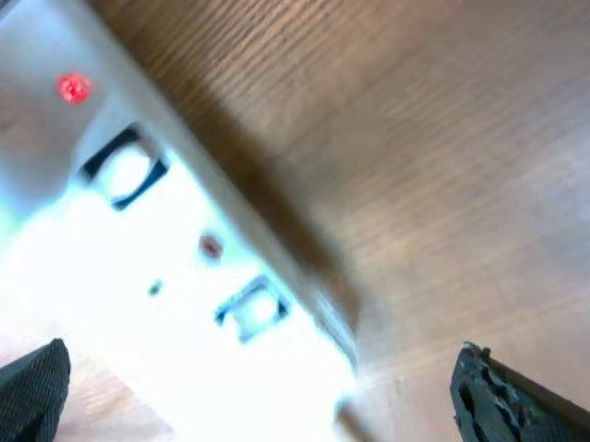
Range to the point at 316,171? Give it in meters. Estimated at 0.118 m.
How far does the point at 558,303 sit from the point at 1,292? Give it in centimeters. Looks like 20.6 cm.
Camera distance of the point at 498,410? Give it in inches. Roughly 3.2 in from the viewpoint.
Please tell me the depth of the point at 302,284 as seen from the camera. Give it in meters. The camera is 0.124 m from the point at 302,284.
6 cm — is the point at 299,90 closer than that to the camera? No.
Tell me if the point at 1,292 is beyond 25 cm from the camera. No.
